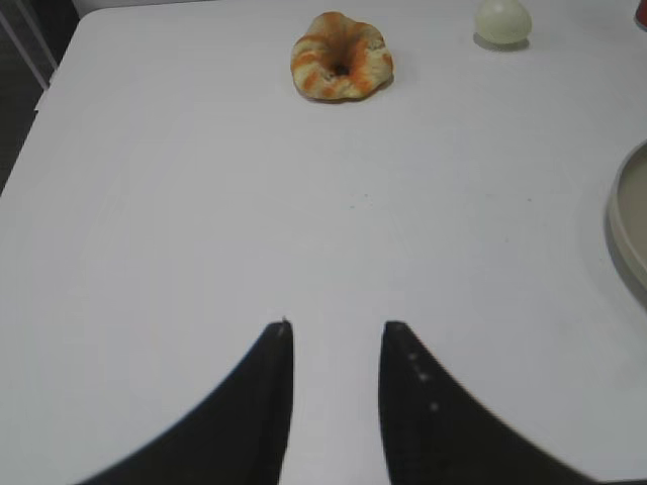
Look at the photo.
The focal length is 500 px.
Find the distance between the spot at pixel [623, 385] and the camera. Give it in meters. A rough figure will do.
0.31 meters.
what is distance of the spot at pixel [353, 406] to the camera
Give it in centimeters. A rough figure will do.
31 centimeters.
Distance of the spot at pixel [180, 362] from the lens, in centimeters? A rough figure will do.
33 centimeters.
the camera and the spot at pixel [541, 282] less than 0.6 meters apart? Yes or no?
Yes.
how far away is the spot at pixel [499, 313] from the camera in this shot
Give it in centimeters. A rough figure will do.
34 centimeters.
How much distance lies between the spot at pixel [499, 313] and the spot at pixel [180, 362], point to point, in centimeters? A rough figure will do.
22 centimeters.
